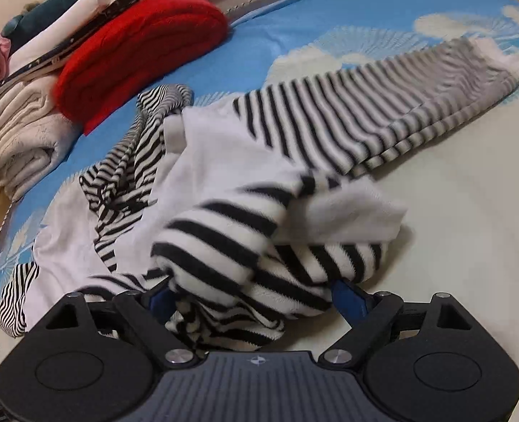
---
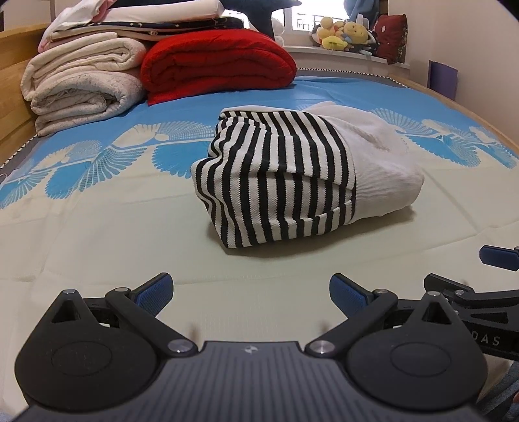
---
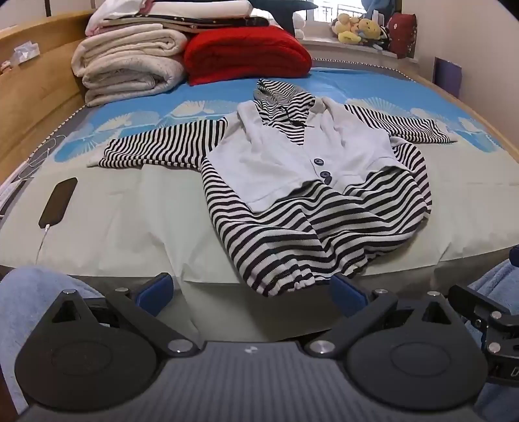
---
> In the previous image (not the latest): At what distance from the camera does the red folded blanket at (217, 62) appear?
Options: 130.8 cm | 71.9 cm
71.9 cm
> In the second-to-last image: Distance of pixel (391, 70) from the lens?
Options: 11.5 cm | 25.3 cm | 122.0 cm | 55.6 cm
122.0 cm
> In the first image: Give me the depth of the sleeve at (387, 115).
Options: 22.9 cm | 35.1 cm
22.9 cm
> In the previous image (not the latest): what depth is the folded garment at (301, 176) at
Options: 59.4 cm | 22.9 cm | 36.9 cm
22.9 cm
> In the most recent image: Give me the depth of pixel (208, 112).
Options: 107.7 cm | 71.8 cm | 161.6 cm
71.8 cm
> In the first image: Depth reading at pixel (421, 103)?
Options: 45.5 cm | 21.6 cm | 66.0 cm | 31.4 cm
21.6 cm
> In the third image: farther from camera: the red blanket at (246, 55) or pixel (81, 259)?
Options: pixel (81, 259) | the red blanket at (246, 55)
the red blanket at (246, 55)
